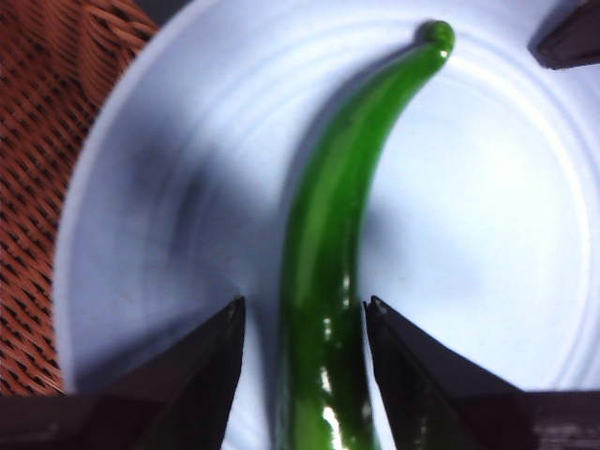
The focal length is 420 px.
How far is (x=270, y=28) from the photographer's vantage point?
4.96 inches

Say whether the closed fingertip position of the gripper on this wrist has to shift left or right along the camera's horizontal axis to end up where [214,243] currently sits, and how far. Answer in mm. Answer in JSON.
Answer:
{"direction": "left", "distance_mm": 30}

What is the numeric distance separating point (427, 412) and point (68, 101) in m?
0.204

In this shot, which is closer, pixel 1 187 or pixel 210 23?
pixel 210 23

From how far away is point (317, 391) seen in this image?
122mm

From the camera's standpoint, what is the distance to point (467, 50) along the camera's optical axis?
15.9 centimetres

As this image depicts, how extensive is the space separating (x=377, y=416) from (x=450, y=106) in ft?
0.383

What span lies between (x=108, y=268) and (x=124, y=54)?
93mm

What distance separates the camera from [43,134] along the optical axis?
7.95 inches

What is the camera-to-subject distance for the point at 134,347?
0.398 feet

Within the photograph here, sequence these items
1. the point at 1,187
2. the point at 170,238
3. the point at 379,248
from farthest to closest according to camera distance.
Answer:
the point at 1,187 > the point at 379,248 > the point at 170,238

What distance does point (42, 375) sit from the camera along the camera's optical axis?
19.5 centimetres

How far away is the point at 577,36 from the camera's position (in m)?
0.160

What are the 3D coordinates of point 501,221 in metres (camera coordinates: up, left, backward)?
(0.002, -0.078, -0.172)

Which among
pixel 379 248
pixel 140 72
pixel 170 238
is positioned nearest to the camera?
pixel 140 72

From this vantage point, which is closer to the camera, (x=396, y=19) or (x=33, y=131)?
(x=396, y=19)

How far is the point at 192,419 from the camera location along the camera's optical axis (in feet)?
0.287

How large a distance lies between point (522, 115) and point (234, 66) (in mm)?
118

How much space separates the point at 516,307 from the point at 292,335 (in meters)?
0.102

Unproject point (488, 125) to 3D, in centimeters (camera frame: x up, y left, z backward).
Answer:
(4.0, -7.2, -16.9)

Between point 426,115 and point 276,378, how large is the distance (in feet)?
0.358

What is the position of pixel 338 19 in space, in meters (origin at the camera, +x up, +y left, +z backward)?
(0.066, -0.010, -0.137)

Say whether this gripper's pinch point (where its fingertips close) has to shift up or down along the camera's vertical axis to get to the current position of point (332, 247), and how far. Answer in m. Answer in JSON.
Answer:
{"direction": "up", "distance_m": 0.020}

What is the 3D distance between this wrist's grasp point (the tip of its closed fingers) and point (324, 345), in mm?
13

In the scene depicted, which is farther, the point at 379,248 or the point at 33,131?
the point at 33,131

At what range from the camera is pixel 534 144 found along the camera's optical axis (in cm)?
17.5

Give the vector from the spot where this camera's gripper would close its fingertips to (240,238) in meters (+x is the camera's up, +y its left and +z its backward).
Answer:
(0.023, 0.022, -0.009)
